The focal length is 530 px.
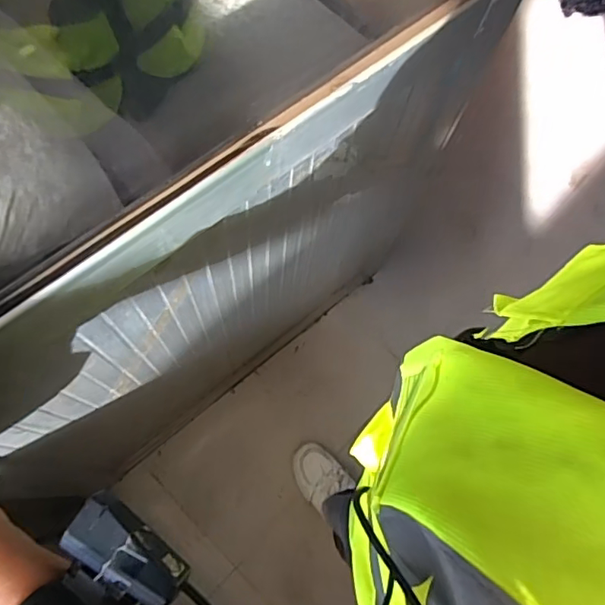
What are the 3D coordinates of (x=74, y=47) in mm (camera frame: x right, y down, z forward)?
(-258, -289, 584)

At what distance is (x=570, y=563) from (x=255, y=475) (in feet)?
3.708

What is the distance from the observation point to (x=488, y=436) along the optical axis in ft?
0.767

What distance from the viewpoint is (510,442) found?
0.729 ft

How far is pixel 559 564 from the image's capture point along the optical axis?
0.550ft

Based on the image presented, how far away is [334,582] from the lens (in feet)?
3.878

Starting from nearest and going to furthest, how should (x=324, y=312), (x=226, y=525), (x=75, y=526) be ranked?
(x=75, y=526) < (x=226, y=525) < (x=324, y=312)

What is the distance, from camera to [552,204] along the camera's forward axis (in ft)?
5.495

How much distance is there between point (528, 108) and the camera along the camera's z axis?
163.8 cm

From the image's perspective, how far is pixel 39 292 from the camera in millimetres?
404

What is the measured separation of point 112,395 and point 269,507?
2.027ft

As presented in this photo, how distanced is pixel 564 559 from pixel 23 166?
529mm

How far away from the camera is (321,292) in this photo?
1.300 m

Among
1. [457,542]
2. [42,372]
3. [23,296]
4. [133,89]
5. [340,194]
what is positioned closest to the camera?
[457,542]

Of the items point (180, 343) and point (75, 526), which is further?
point (180, 343)

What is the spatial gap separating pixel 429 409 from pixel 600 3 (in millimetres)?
444

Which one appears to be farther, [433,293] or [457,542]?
[433,293]

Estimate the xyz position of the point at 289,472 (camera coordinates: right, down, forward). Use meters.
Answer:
(-0.032, 0.398, 1.251)

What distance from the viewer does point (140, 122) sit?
3.208 ft

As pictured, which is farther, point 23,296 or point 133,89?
point 133,89

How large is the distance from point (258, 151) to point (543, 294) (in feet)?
0.896

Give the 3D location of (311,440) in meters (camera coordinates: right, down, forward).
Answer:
(0.020, 0.335, 1.296)

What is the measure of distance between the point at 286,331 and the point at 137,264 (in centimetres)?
84.0
